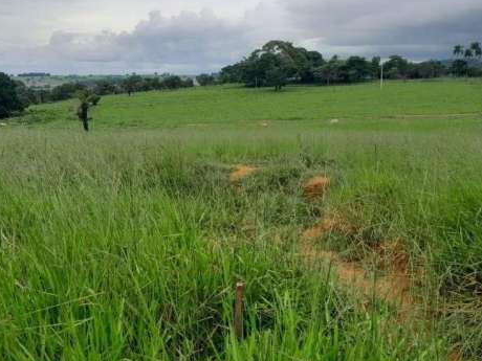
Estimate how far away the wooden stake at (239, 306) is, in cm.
151.0
